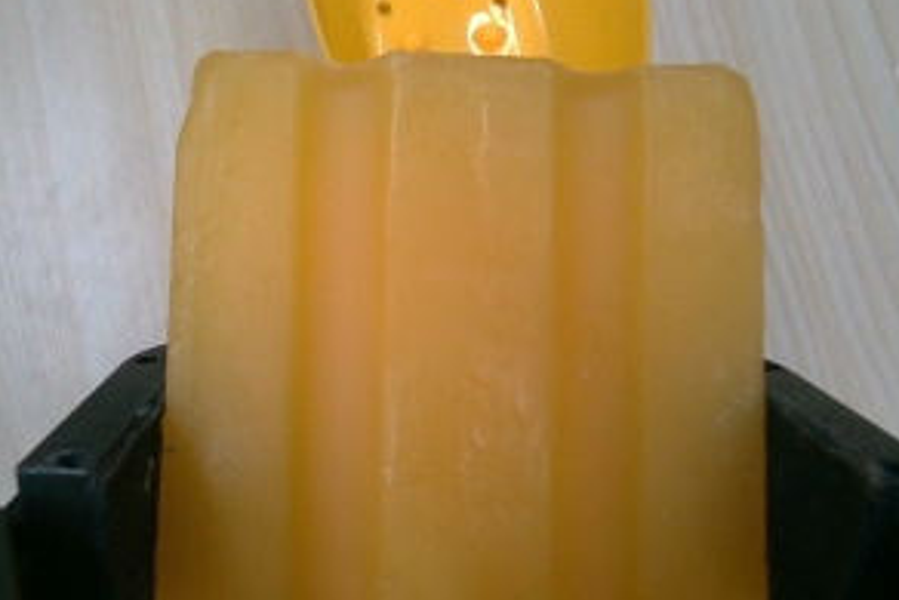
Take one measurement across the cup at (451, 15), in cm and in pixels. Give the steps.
Actual size ≈ 10.5 cm
Endpoints: (315, 15), (648, 15)
Apparent size = 648 − 315 = 333 px
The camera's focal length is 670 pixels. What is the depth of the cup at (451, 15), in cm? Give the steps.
Distance from the camera = focal length × actual size ÷ apparent size = 670 × 10.5 ÷ 333 = 21.1 cm
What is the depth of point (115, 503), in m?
0.067
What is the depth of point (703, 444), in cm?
7.7
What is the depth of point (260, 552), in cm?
7.6
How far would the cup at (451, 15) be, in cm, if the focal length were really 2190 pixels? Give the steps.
Distance from the camera = focal length × actual size ÷ apparent size = 2190 × 10.5 ÷ 333 = 69.1 cm
